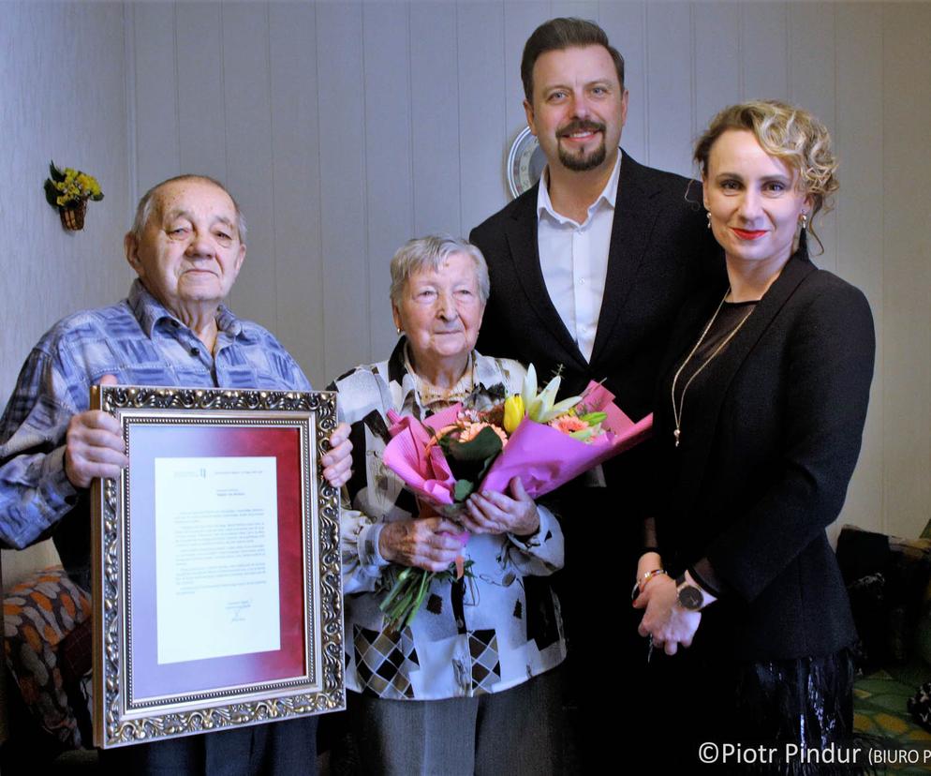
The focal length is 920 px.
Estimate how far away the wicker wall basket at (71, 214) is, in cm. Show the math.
Opposite edges: (73, 201), (73, 232)
Real size ≈ 11.1 cm
Apparent size = 232 - 201 = 31 px
Depth = focal length · real size / apparent size = 920 · 11.1 / 31 = 329.4 cm
